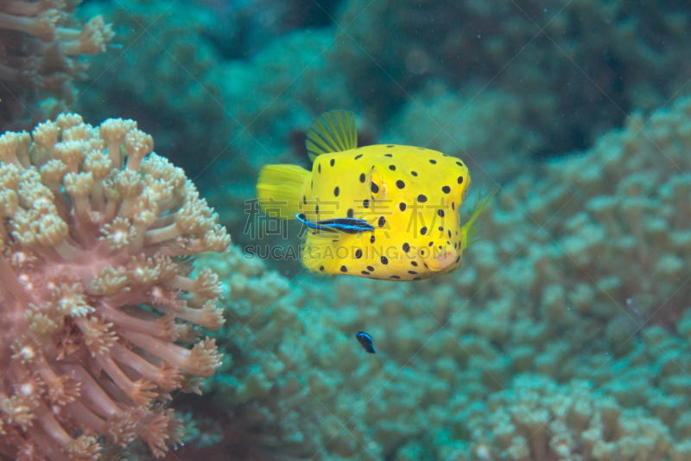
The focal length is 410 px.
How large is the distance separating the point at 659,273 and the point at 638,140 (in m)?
1.46

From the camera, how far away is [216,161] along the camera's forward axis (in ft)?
18.9

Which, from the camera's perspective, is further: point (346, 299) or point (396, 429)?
point (346, 299)

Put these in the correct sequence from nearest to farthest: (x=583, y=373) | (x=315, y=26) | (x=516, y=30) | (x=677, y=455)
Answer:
(x=677, y=455), (x=583, y=373), (x=516, y=30), (x=315, y=26)

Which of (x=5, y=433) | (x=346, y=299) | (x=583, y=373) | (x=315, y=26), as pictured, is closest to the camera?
(x=5, y=433)

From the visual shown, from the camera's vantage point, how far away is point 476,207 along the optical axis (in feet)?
11.2

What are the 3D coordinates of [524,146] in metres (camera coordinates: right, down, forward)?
(2.40, -1.12, 5.55)

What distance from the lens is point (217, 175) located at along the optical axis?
5.75m

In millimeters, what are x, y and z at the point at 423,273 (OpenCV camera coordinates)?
(521, 288, 2762)

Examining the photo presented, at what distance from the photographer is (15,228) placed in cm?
223

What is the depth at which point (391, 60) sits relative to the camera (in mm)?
6168

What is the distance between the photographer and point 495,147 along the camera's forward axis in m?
5.38

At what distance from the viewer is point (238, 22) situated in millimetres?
9797

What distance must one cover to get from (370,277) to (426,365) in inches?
55.8

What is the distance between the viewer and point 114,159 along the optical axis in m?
2.51

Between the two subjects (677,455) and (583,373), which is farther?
(583,373)

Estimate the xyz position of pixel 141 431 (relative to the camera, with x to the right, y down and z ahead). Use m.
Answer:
(-1.12, 1.10, 2.28)

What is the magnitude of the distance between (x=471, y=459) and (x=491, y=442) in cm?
21

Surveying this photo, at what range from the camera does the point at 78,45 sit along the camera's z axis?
11.0ft

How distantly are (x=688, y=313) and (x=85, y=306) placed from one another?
4479mm

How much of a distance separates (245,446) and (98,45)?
3.44 metres

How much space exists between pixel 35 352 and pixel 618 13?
726 cm

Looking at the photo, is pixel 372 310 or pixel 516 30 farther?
pixel 516 30
